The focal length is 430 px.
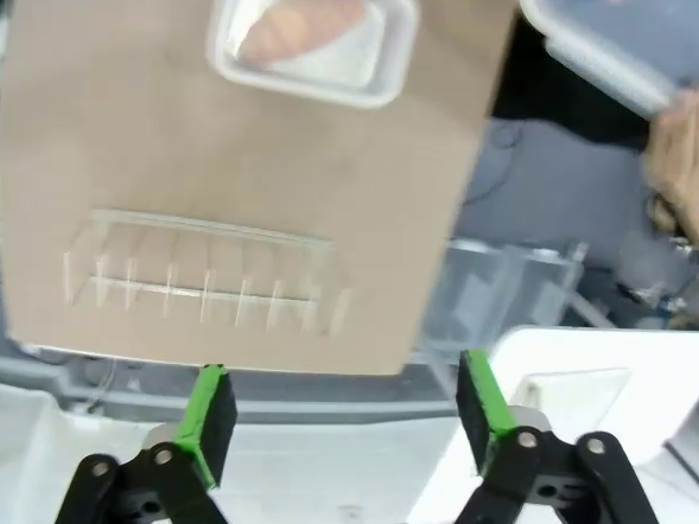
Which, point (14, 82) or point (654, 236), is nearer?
point (14, 82)

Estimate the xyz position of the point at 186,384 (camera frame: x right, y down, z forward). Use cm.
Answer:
(-67.3, 50.2, 165.2)

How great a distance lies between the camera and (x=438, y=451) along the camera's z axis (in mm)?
1859

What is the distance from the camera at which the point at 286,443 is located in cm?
170.7

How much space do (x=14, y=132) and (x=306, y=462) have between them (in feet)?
5.27

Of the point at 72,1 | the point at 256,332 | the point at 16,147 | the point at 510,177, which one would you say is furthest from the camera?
the point at 510,177

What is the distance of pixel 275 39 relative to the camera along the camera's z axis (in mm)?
387

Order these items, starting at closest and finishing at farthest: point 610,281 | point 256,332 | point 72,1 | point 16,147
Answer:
point 72,1, point 16,147, point 256,332, point 610,281

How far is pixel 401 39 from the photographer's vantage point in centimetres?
41.7

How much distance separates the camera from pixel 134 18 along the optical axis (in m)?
0.37

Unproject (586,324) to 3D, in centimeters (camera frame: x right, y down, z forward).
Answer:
(111.1, 28.4, 180.3)

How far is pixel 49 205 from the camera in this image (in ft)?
1.38

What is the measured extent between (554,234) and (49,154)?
1.88 metres

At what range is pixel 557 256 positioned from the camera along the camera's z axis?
67.58 inches

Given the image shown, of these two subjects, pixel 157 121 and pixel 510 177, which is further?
pixel 510 177

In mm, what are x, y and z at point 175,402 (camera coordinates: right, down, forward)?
(-741, 589, 1664)

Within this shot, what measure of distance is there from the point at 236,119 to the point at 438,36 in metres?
0.26

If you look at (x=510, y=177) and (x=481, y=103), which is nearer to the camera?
(x=481, y=103)

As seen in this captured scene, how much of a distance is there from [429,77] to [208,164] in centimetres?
27.7

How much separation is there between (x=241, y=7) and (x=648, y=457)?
1.88 metres

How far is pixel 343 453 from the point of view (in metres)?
1.73

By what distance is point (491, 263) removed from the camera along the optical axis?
168.4cm

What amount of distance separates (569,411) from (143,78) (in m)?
1.03
